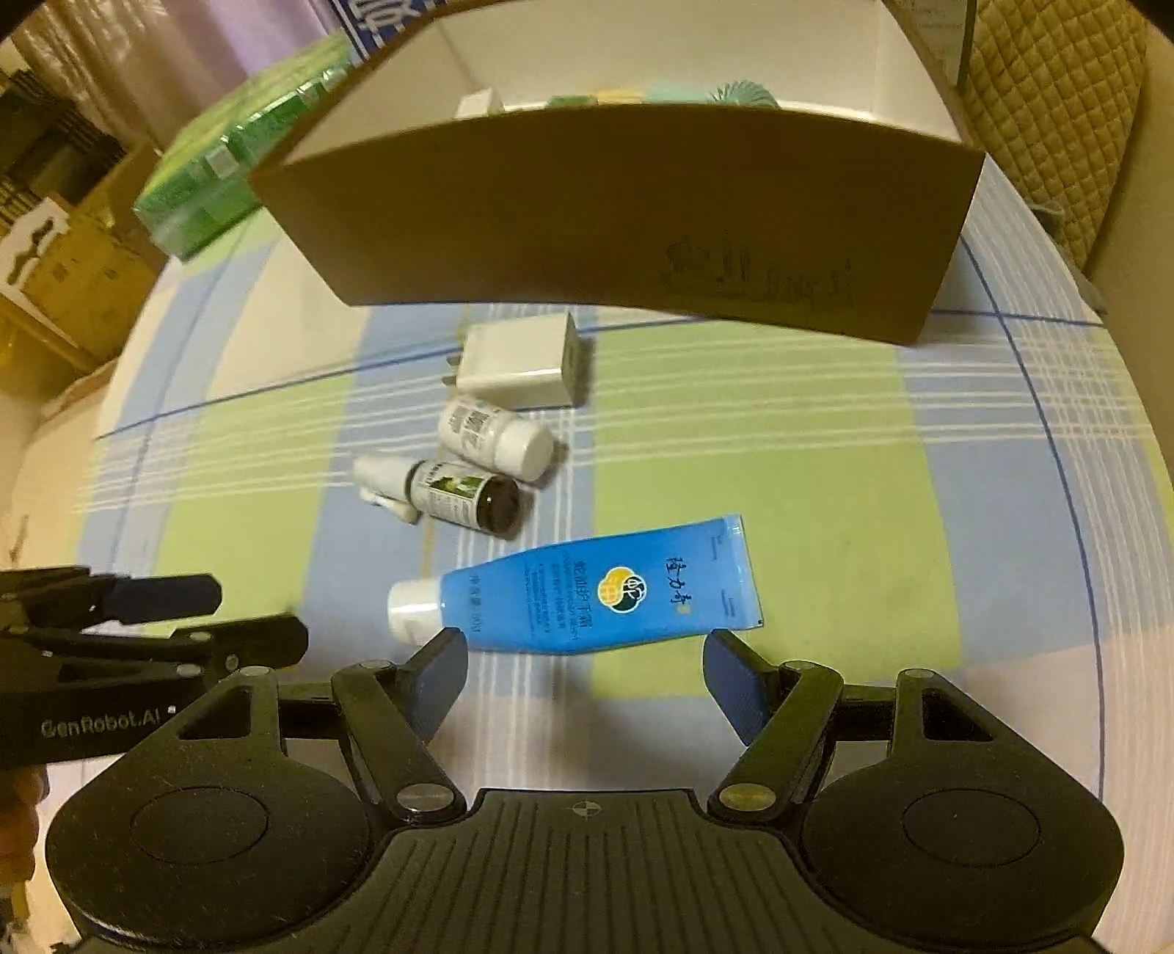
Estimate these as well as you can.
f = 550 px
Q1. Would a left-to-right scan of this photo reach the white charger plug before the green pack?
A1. no

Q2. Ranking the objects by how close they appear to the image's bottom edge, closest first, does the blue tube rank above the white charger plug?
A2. yes

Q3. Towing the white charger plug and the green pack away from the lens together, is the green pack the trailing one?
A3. no

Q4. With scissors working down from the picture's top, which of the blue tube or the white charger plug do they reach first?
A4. the white charger plug

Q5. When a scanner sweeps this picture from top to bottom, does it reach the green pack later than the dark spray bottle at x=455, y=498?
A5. no

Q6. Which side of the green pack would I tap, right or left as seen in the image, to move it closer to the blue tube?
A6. left

